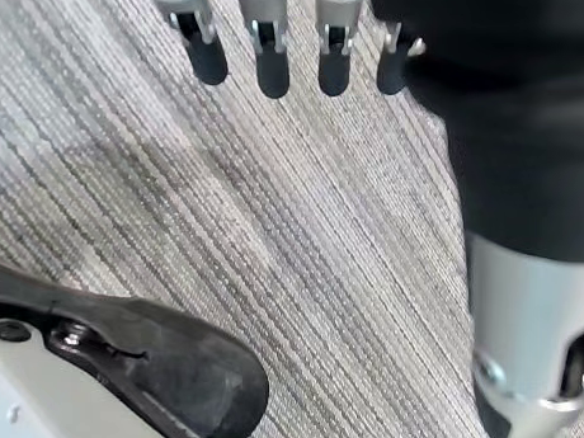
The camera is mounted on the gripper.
### please estimate depth for the spot at pixel (404, 191)
(A) 123.5 centimetres
(B) 18.6 centimetres
(C) 65.7 centimetres
(D) 35.0 centimetres
(D) 35.0 centimetres

### Work out how far the spot at pixel (502, 347) is from the camera's viewpoint.
(A) 15.1 centimetres
(B) 7.5 centimetres
(B) 7.5 centimetres

### Given 5 centimetres, is the spot at pixel (512, 432) nearer the camera than that?
(A) No
(B) Yes
(A) No

### The spot at pixel (71, 305) is how far from the spot at pixel (512, 432)?
(A) 11.5 centimetres
(B) 16.6 centimetres
(C) 34.3 centimetres
(D) 23.9 centimetres
(B) 16.6 centimetres

